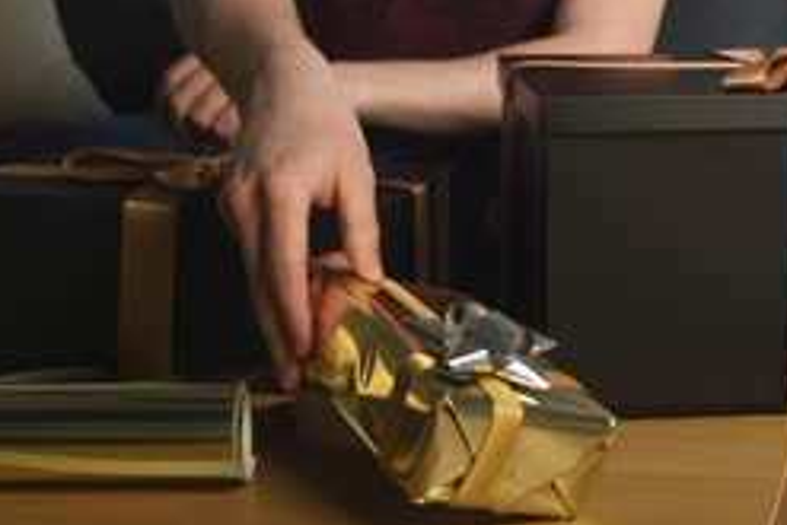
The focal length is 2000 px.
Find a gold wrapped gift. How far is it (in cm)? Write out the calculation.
Position in the image: (457, 399)
Opposite edges: (313, 294), (587, 485)
Size in pixels = √((587 - 313)² + (485 - 294)²) = 334 px
Real size ≈ 18.2 cm
Distance from the camera = focal length · real size / size in pixels = 2000 · 18.2 / 334 = 109.0 cm
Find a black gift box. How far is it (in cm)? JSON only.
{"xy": [718, 237], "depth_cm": 126.8}
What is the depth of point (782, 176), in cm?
126.4
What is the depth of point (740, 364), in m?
1.282
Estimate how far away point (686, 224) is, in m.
1.264
